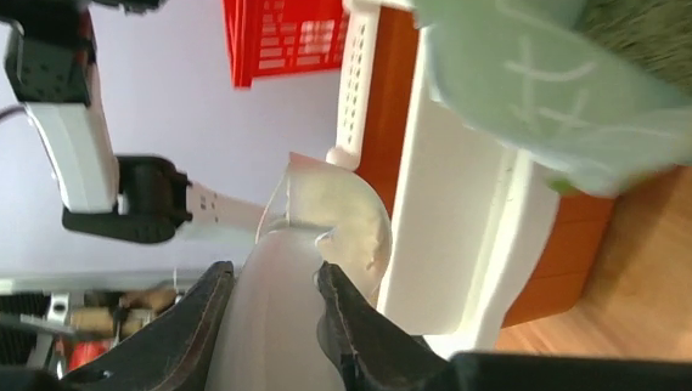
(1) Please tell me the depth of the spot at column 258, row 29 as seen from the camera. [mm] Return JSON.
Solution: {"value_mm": 634}
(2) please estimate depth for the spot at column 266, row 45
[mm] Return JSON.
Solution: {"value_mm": 654}
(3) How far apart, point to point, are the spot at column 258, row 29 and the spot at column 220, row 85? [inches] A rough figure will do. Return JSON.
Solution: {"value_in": 13}
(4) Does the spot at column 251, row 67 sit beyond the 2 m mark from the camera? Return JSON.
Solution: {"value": false}
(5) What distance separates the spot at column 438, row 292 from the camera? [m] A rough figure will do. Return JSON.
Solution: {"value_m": 0.36}
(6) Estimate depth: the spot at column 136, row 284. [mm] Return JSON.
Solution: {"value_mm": 1036}
